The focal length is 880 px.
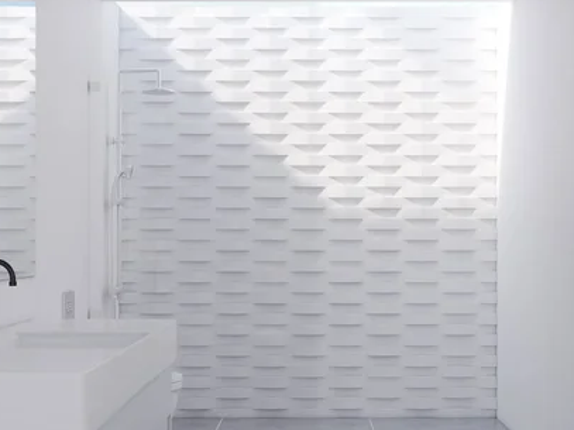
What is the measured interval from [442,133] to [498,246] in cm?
89

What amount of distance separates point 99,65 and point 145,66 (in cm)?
63

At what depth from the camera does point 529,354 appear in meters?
5.32

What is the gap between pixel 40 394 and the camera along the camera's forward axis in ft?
8.42

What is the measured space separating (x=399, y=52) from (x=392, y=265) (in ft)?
4.96

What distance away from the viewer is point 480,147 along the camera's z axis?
20.5ft

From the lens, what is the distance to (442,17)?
6290 millimetres

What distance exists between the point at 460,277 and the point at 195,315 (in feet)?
6.19

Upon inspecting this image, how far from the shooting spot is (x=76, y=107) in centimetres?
515

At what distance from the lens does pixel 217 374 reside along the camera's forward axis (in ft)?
20.4

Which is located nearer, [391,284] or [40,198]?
[40,198]

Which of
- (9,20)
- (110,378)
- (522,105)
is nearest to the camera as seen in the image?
(110,378)

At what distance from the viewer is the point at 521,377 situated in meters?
5.53

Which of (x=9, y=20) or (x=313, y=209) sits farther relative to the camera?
(x=313, y=209)

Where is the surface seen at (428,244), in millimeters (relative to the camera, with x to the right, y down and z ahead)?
(997, 209, 6222)

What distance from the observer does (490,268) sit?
6.19 metres

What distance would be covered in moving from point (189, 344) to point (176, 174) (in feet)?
3.95

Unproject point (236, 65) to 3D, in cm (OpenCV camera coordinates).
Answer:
(-36, -106, 630)

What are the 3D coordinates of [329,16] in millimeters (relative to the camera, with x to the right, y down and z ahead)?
(301, -1411, 6301)

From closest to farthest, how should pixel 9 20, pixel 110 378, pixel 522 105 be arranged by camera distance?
pixel 110 378
pixel 9 20
pixel 522 105

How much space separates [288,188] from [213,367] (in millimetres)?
1367

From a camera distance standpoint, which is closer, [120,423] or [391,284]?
[120,423]

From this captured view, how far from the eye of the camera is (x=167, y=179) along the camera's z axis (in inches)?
246
